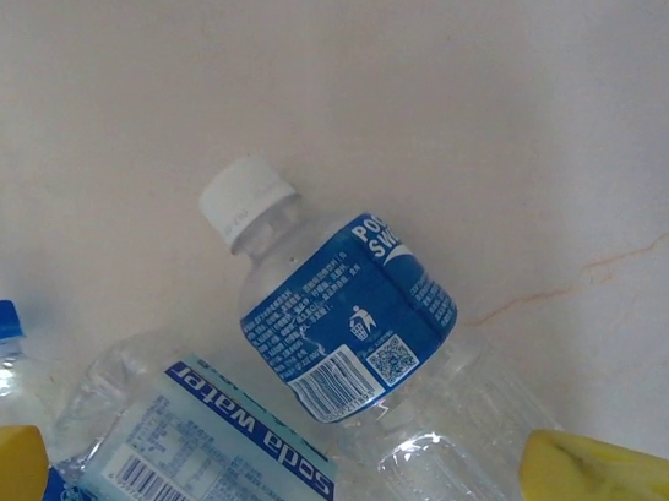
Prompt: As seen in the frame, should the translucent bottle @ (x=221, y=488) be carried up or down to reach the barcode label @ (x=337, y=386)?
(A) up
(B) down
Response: (A)

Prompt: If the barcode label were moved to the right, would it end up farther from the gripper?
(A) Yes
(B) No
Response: (A)

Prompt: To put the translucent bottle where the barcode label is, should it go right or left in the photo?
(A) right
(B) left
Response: (A)

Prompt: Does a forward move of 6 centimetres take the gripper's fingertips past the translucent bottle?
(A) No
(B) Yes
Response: (B)

